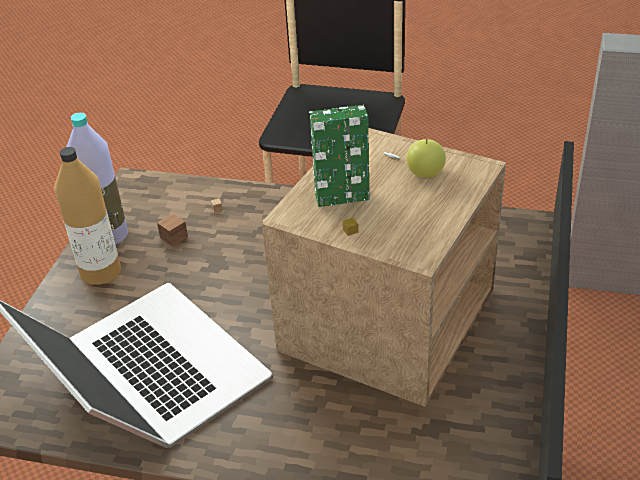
[request] What's the camera's distance to the box @ [340, 155]?
A: 1.50 metres B: 2.89 metres C: 0.77 metres
[reply] A
[request] distance camera pixel [25, 280]
A: 1.49 metres B: 3.25 metres C: 7.12 metres D: 15.58 metres
[reply] B
[request] Give me the range from the camera to the laptop @ [148, 365].
A: 2.62 metres B: 1.70 metres
[reply] B
[request] How do pixel [476, 63] and the cube @ [172, 229] compare, which is closer to the camera?
A: pixel [476, 63] B: the cube @ [172, 229]
[reply] B
[request] How far back from the lens is the bottle @ [86, 220]?
A: 0.97 metres B: 1.80 metres
[reply] B
[request] What's the distance to pixel [3, 27] from the camera position?
A: 3.45 metres B: 4.85 metres
[reply] B
[request] What's the distance from my viewpoint to pixel [77, 335]?
A: 1.77 metres B: 3.61 metres C: 0.43 metres D: 0.87 metres
[reply] A
